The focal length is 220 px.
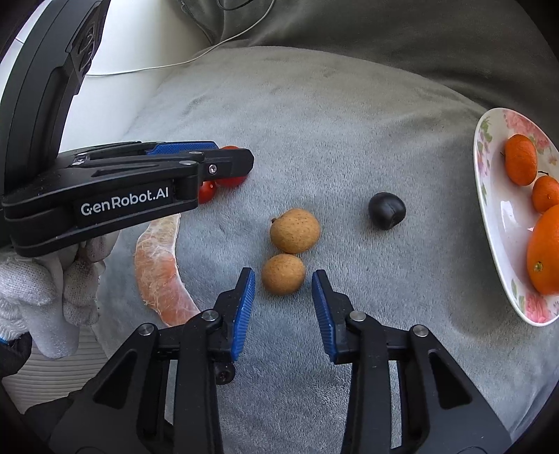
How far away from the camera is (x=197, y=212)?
0.561 feet

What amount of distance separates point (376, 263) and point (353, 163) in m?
0.07

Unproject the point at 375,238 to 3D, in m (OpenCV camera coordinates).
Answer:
(0.059, 0.011, 0.126)

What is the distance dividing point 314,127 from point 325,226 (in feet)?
0.27

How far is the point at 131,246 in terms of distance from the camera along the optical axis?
0.593 feet

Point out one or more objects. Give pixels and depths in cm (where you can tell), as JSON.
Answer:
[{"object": "peeled orange slice", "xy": [157, 265], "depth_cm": 14.3}, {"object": "dark round fruit", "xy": [387, 211], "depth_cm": 11.4}, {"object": "flowered plate", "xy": [496, 224]}]

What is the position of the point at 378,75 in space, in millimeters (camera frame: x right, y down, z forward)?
(97, -143, 161)

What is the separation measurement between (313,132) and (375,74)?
0.333ft

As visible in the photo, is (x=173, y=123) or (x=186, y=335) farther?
(x=173, y=123)

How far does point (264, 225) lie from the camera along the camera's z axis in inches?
5.91

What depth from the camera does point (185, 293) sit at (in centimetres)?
14.1

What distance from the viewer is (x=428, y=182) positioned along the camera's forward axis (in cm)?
12.4

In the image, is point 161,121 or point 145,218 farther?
point 161,121

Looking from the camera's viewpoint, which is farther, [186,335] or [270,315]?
[270,315]

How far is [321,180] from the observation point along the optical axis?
0.485ft

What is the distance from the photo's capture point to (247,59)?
0.728 ft

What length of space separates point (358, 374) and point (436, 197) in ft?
0.42

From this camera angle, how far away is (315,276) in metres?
0.10
